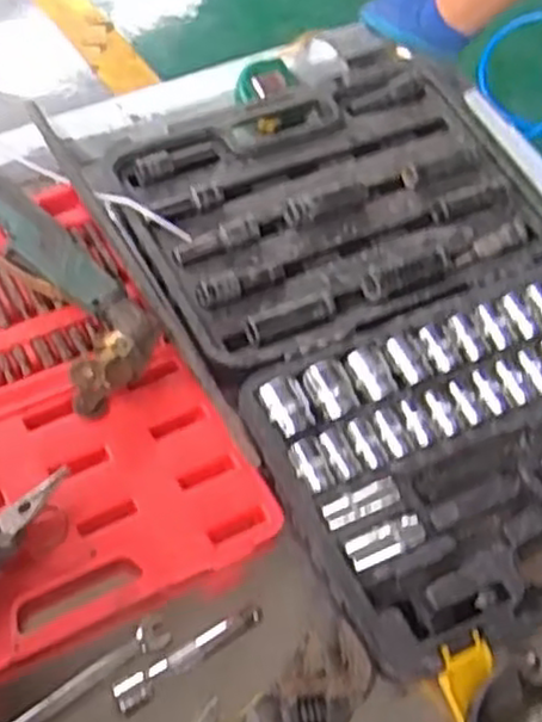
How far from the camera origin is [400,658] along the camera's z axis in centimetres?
58.4

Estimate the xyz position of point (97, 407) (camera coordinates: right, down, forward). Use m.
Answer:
(-0.138, 0.038, 0.667)

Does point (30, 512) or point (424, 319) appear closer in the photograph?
point (30, 512)

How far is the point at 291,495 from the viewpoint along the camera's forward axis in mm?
640

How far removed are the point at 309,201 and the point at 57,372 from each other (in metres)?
0.27

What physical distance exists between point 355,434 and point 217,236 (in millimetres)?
214

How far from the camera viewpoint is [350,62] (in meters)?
0.88

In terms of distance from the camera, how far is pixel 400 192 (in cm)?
79.2

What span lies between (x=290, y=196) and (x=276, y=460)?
0.24 m

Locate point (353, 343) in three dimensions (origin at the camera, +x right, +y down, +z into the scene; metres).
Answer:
(0.066, -0.013, 0.693)

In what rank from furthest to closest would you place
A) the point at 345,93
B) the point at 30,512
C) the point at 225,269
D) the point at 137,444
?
the point at 345,93
the point at 225,269
the point at 137,444
the point at 30,512

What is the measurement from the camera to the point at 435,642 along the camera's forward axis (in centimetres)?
58.6

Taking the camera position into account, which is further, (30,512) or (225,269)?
(225,269)

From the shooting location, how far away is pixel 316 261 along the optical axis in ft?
2.46

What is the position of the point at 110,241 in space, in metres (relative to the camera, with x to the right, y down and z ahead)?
(-0.140, -0.102, 0.744)

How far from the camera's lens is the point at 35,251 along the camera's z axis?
69.5 cm

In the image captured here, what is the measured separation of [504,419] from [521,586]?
0.13 metres

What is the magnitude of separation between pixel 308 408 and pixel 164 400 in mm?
116

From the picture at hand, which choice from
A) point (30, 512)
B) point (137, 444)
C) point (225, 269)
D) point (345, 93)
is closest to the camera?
point (30, 512)

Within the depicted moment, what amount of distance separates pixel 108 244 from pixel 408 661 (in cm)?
42.2

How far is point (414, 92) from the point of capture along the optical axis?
83.3 cm

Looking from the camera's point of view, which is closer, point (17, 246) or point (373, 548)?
point (373, 548)

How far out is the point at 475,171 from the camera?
0.78 meters
